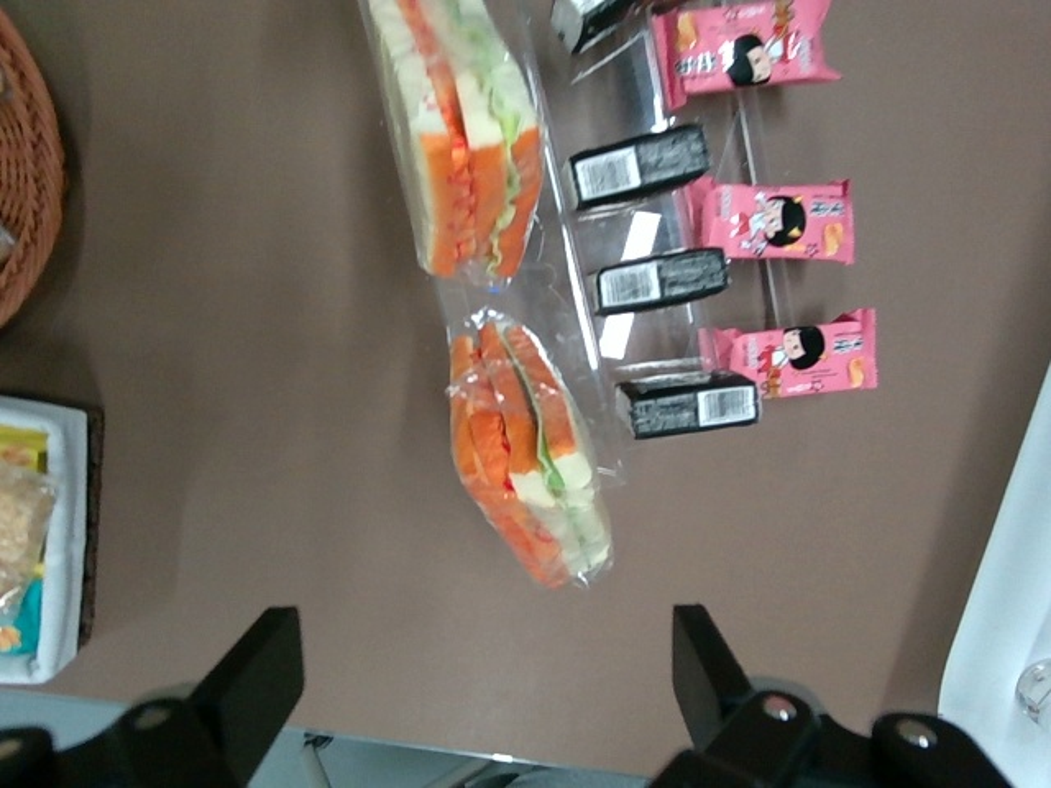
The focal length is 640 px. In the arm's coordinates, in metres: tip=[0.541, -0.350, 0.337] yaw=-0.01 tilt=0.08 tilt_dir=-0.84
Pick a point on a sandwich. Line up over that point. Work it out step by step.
Sandwich: at (526, 457)
Spot straight below the gripper: (495, 480)
Error right in the picture ≈ 0.013 m
Error up in the picture ≈ 0.011 m
Picture right, in the arm's axes = (cos(yaw), sin(yaw)) = (cos(-0.01), sin(-0.01)) = (1.000, -0.010)
Picture up, in the arm's axes = (-sin(yaw), cos(yaw)) = (0.010, 1.000)
Move = error right × picture right + error up × picture up = 0.013 × (1.000, -0.010) + 0.011 × (0.010, 1.000) = (0.013, 0.011) m
Target = tip + move = (0.541, -0.350) + (0.013, 0.011) = (0.554, -0.339) m
Length of the move = √(0.013² + 0.011²) = 0.017 m
Lined up before the move (within 0.02 m)? 0.017 < 0.02, so yes
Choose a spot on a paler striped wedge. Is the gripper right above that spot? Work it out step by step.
Paler striped wedge: at (462, 148)
Spot straight below the gripper: (495, 480)
Error right in the picture ≈ -0.007 m
Error up in the picture ≈ 0.126 m
Picture right, in the arm's axes = (cos(yaw), sin(yaw)) = (cos(-0.01), sin(-0.01)) = (1.000, -0.010)
Picture up, in the arm's axes = (-sin(yaw), cos(yaw)) = (0.010, 1.000)
Move = error right × picture right + error up × picture up = -0.007 × (1.000, -0.010) + 0.126 × (0.010, 1.000) = (-0.006, 0.126) m
Target = tip + move = (0.541, -0.350) + (-0.006, 0.126) = (0.535, -0.224) m
Length of the move = √((-0.006)² + 0.126²) = 0.126 m
Lined up (within 0.02 m)? 0.126 ≥ 0.02, so no
